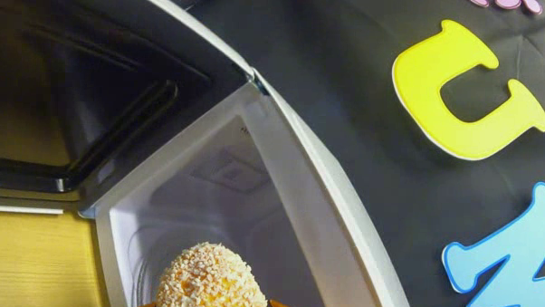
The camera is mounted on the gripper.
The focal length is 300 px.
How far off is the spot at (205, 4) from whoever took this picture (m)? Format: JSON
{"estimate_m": 0.731}
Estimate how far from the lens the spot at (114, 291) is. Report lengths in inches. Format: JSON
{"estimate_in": 8.3}
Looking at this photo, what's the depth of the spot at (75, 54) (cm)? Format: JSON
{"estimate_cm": 12.2}
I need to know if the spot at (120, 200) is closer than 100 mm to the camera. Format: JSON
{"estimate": false}
